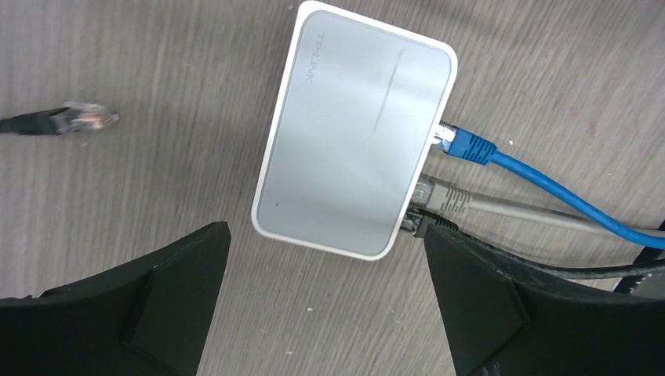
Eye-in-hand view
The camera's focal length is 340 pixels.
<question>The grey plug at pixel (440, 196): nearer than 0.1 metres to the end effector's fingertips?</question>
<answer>yes</answer>
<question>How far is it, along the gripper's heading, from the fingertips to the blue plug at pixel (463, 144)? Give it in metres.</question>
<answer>about 0.035 metres</answer>
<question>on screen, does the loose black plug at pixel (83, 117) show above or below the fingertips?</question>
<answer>above</answer>
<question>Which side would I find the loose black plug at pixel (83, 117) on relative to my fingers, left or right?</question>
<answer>left</answer>
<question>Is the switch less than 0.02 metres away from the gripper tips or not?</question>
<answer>no</answer>
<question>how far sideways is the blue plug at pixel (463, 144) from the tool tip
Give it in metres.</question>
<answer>0.065 metres right</answer>
